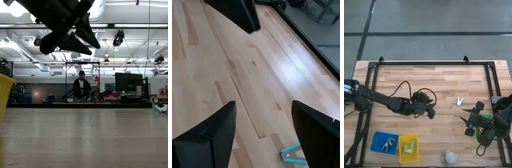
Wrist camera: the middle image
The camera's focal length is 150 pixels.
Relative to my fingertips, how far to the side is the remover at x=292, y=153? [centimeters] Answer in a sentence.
Measured left/right from the fingertips, the remover at x=292, y=153 sits 6.3 centimeters to the right.
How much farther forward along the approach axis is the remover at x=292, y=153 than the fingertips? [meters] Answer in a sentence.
The remaining forward travel before the fingers are even with the remover at x=292, y=153 is 0.125 meters.
